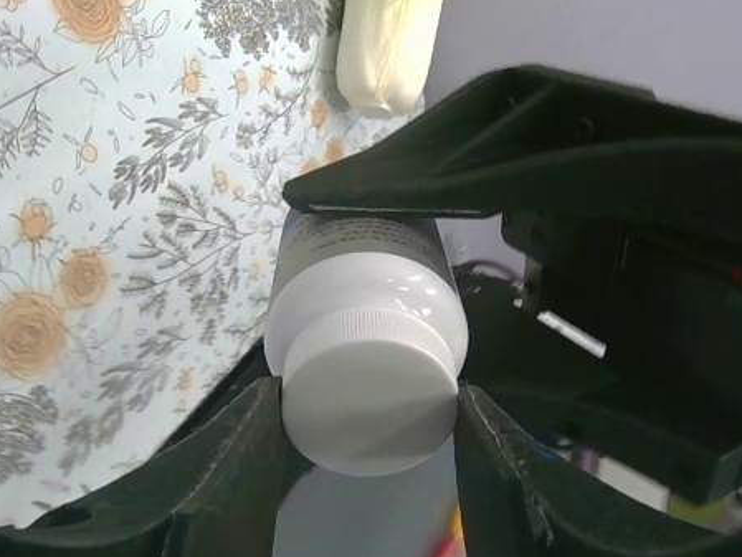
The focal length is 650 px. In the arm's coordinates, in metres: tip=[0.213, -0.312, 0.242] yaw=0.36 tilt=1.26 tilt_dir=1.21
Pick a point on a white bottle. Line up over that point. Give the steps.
White bottle: pixel (367, 333)
Where the gripper would land: (369, 396)
Error right in the image ≈ -0.015 m
Error up in the image ≈ 0.016 m
Image right, in the arm's axes = (cos(yaw), sin(yaw)) = (cos(0.36), sin(0.36)) = (0.936, 0.352)
Image up, in the arm's axes = (-sin(yaw), cos(yaw)) = (-0.352, 0.936)
Move = error right × image right + error up × image up = -0.015 × (0.936, 0.352) + 0.016 × (-0.352, 0.936) = (-0.020, 0.010) m
New position = tip + move = (0.213, -0.312) + (-0.020, 0.010) = (0.193, -0.302) m
Length of the move = √((-0.020)² + 0.010²) = 0.022 m
Lined up before the move (within 0.02 m)? 0.022 ≥ 0.02, so no
